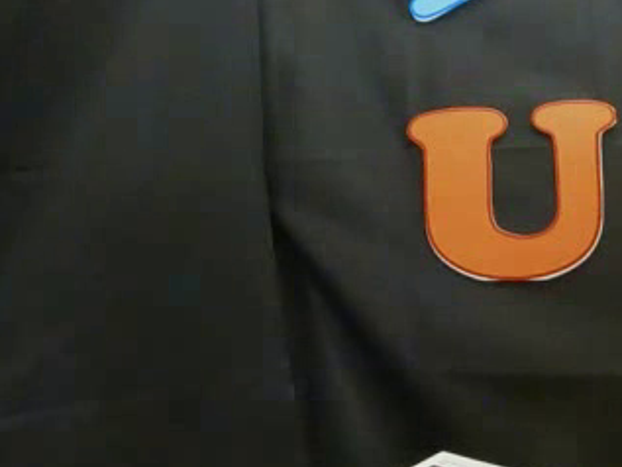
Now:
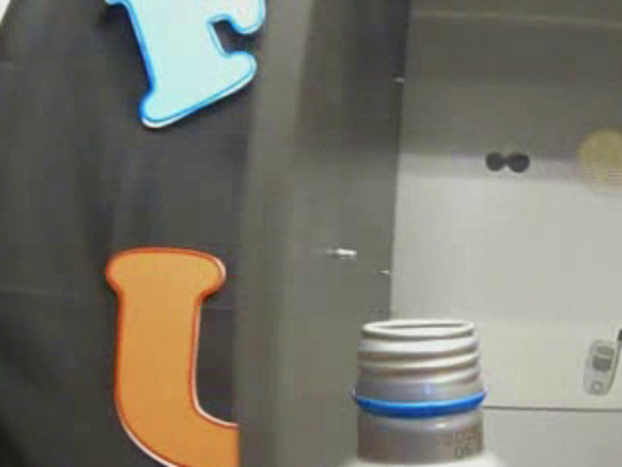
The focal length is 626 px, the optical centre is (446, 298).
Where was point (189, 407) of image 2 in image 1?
[490, 228]
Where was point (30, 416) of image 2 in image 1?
[348, 257]
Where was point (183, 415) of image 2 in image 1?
[486, 235]
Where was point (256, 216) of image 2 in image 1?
out of view
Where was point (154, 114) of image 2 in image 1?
[422, 12]
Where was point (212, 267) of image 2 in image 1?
[496, 117]
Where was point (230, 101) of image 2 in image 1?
out of view
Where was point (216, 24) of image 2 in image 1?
out of view
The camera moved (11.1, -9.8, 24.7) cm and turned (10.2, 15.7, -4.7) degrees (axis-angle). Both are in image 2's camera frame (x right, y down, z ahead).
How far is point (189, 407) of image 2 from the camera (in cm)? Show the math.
In image 1: (490, 228)
Lens distortion: too large to triangulate
Depth by eye ≈ 66.4 cm
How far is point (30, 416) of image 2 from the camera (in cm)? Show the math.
In image 1: (348, 257)
Lens distortion: too large to triangulate
Depth by eye ≈ 65.8 cm
